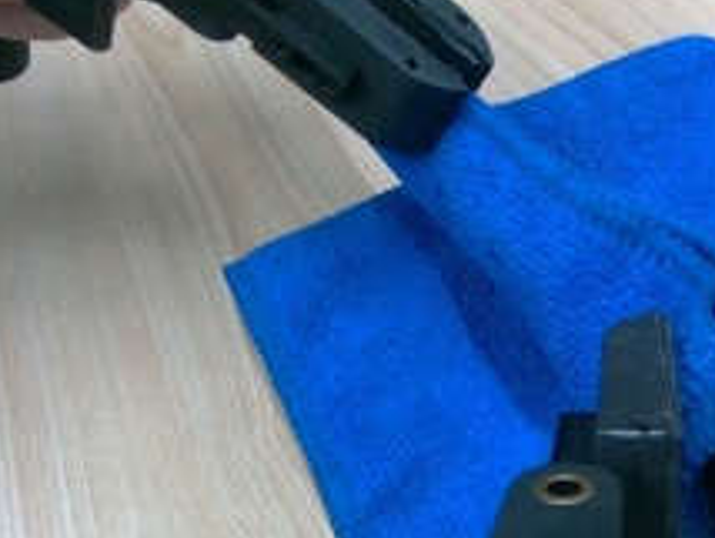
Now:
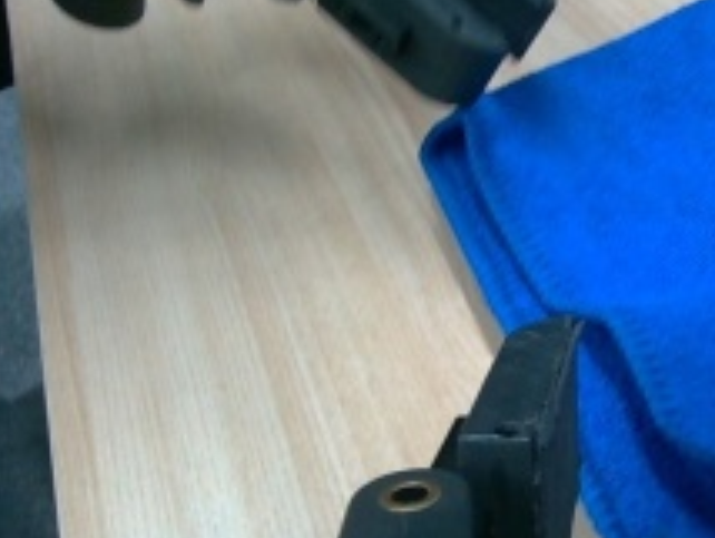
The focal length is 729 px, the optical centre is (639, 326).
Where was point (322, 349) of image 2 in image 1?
[95, 497]
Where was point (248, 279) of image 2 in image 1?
[23, 410]
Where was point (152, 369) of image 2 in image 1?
out of view
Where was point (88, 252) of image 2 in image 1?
out of view
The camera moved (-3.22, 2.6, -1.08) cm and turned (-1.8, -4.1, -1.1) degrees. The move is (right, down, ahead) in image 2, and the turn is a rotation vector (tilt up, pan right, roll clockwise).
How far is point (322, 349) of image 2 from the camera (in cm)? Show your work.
Match in image 1: (95, 497)
Lens distortion: too large to triangulate
Estimated depth ≈ 18.6 cm
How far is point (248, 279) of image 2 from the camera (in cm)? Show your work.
Match in image 1: (23, 410)
Lens distortion: too large to triangulate
Estimated depth ≈ 20.3 cm
